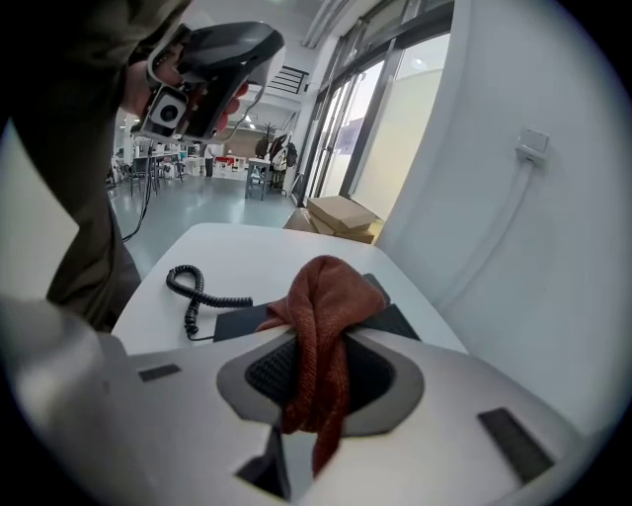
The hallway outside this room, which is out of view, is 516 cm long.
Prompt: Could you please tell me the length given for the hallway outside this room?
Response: It is 516 cm.

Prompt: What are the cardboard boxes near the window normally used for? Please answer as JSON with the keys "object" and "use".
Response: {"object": "cardboard boxes", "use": "storing or shipping items"}

Prompt: From the camera, how far is the surface at (369, 295) (metres)? No need to be exact.
Response: 0.10 m

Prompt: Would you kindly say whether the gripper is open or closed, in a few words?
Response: Closed on the reddish-brown fabric

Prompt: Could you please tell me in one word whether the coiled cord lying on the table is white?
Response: Black

